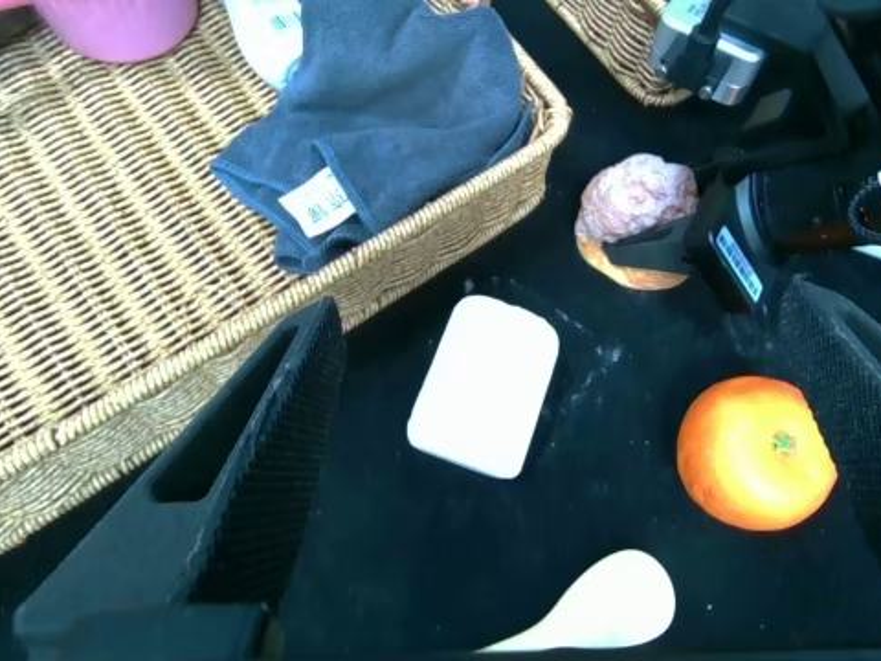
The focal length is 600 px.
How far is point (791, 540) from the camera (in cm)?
30.9
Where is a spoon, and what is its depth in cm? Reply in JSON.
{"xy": [612, 614], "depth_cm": 27.7}
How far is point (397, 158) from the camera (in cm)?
29.3
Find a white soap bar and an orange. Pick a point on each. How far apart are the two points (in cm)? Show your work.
White soap bar: at (481, 395), depth: about 29.3 cm
Orange: at (755, 465), depth: about 26.9 cm
Gap in the image plane: about 12.9 cm
Depth gap = 29.3 - 26.9 = 2.4 cm
Total distance = sqrt(gap in the image plane^2 + depth gap^2) = sqrt(12.9^2 + 2.4^2) = 13.1 cm
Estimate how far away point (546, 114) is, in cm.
30.6
